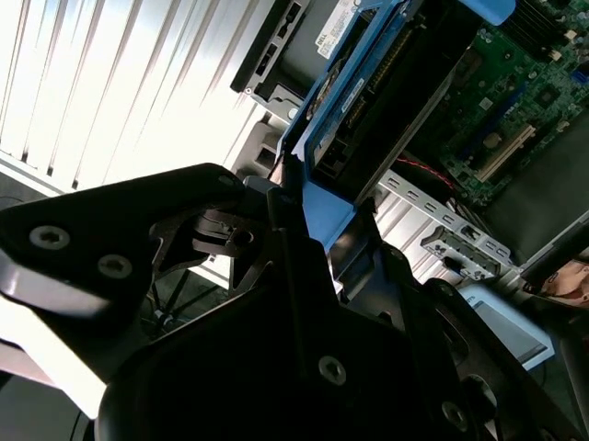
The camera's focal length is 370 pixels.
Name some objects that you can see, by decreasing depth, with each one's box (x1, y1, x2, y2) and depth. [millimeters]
- green motherboard: [408, 0, 589, 207], 434 mm
- metal bracket: [379, 170, 514, 268], 328 mm

